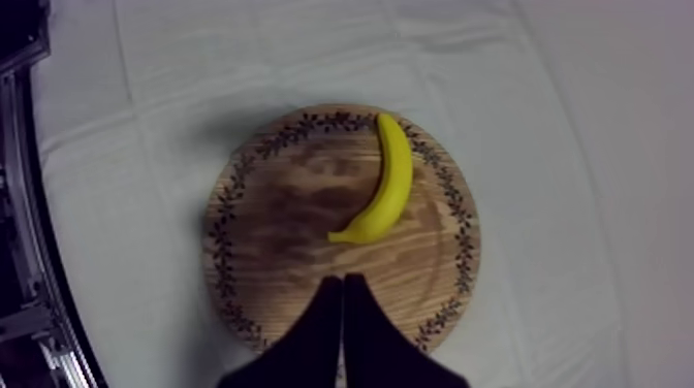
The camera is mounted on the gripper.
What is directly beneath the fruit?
The fruit is lying on a round wooden board.
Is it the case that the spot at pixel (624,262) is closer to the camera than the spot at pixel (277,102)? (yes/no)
no
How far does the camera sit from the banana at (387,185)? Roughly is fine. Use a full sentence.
The depth of the banana at (387,185) is 41 cm.
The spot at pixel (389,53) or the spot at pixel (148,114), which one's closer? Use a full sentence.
Of the spot at pixel (148,114) and the spot at pixel (389,53), the one in front from the camera's view is the spot at pixel (148,114).
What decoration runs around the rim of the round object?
A ring of dark leafy sprigs runs around its rim.
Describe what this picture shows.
A yellow banana lies on a round wooden board on a white cloth, with the dark tips of a gripper at the bottom and some metal equipment at the left edge.
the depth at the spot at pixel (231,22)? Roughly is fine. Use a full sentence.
The image puts the spot at pixel (231,22) at a depth of 43 cm.
